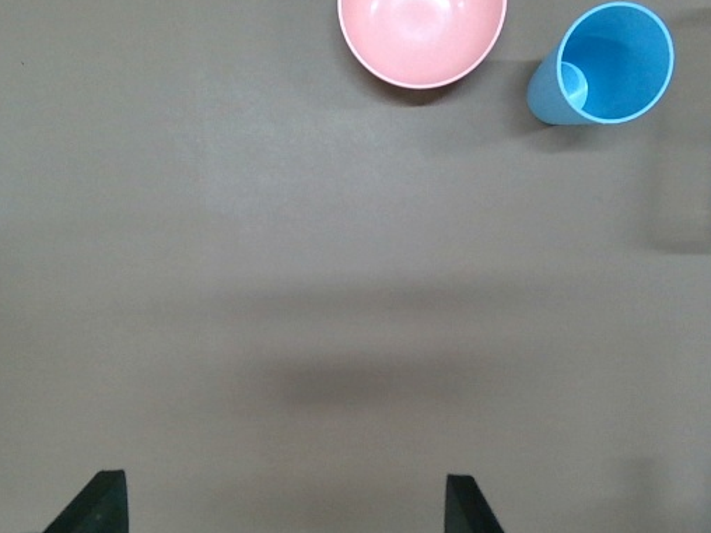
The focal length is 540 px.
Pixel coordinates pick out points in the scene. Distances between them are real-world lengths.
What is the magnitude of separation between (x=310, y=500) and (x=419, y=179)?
34.0 cm

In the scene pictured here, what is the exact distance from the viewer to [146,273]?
0.514 meters

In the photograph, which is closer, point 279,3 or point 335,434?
point 279,3

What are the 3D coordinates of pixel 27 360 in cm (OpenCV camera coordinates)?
(-33.0, 9.4, 52.1)

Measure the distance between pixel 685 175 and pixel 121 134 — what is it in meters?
0.525

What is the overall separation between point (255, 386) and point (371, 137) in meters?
0.265

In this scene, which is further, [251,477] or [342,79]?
[251,477]

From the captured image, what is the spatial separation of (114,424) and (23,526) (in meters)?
0.158

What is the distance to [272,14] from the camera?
0.491 m

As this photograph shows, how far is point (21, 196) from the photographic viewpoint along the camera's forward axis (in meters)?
0.503

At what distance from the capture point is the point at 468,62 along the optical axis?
0.455 m

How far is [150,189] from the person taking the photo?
50.6 centimetres

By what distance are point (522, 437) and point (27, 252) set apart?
52.2 cm

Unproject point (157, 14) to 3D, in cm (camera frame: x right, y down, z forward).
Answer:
(-18.0, -22.8, 48.8)

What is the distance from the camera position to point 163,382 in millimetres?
527

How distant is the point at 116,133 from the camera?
0.499m

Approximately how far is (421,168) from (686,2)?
271 millimetres

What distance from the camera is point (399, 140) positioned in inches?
19.96

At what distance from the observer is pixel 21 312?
20.30 inches

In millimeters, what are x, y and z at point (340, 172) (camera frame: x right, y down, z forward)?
(-14, -87, 509)
